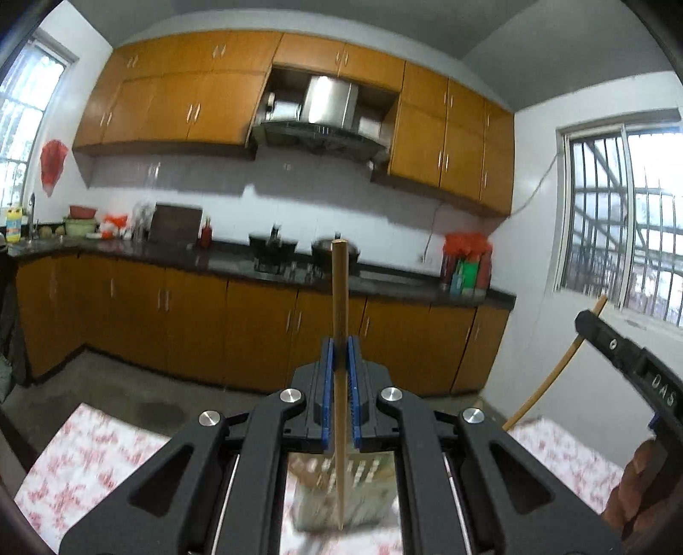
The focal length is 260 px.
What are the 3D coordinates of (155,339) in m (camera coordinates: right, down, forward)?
(-1.102, 0.368, 1.257)

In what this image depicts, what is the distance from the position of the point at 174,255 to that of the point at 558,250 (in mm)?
2518

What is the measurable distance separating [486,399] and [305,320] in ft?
5.291

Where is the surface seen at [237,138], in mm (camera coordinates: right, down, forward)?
(-619, -839, 1345)

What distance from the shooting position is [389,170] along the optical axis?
1568mm

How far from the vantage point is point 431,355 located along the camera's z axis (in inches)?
63.23

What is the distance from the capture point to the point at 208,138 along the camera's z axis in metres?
1.307

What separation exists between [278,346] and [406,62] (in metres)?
2.144

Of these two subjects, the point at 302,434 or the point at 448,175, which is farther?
the point at 448,175

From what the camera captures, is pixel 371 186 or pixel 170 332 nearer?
pixel 170 332

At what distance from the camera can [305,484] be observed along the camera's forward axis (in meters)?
0.203

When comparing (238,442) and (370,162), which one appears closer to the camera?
(238,442)

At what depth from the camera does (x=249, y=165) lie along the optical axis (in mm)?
1731

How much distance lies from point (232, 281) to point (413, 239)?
4.631 ft

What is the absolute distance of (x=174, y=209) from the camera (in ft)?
5.321

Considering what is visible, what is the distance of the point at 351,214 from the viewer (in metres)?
1.932

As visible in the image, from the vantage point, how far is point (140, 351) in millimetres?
1247

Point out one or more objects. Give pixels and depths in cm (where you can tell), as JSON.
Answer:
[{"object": "chopstick", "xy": [340, 299], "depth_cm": 10.6}, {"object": "holder", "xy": [367, 495], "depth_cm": 22.9}, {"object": "tabletop", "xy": [86, 465]}]
